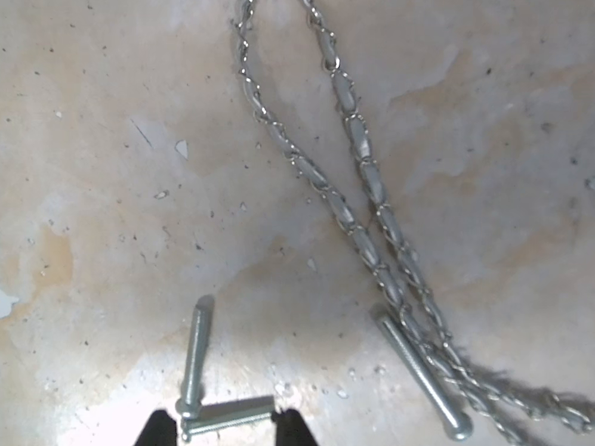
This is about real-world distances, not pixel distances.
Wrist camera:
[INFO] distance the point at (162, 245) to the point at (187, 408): 0.052 m.
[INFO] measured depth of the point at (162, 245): 0.128 m.
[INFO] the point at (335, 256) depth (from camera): 0.138 m.
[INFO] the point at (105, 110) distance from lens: 0.122 m.
